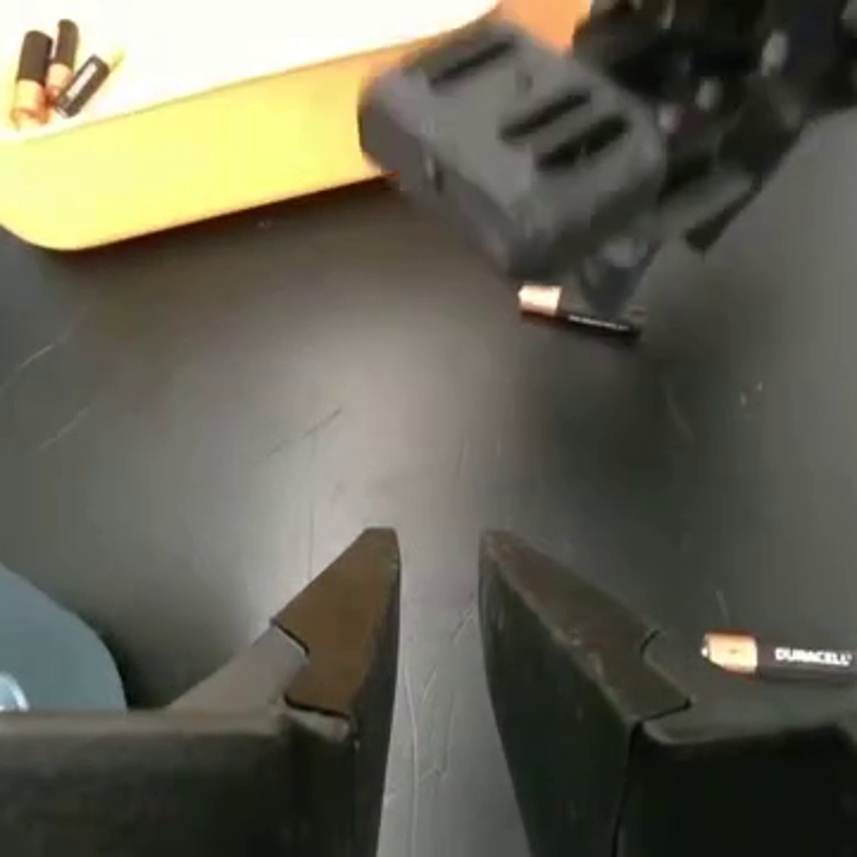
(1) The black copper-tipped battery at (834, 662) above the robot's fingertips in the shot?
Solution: no
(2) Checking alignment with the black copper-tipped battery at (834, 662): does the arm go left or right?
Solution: right
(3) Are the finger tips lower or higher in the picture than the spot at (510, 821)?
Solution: higher
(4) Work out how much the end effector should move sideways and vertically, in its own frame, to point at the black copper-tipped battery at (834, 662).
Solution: right: 13.3 cm, then down: 9.0 cm
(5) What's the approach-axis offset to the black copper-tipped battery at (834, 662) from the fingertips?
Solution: 10.2 cm
